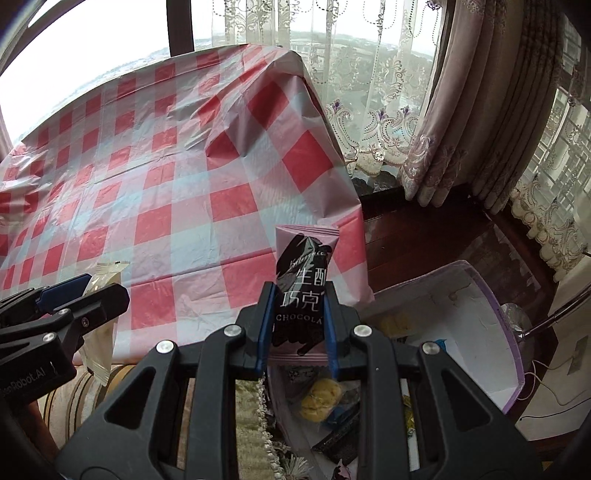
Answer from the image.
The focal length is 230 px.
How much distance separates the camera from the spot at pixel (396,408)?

4.2 centimeters.

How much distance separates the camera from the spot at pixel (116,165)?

33.5 centimeters.

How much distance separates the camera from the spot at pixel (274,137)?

29.0 centimeters.

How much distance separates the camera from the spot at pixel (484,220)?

123.9 centimeters.

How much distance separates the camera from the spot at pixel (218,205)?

27.6 centimeters.

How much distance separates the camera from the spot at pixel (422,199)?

103.6 centimeters.

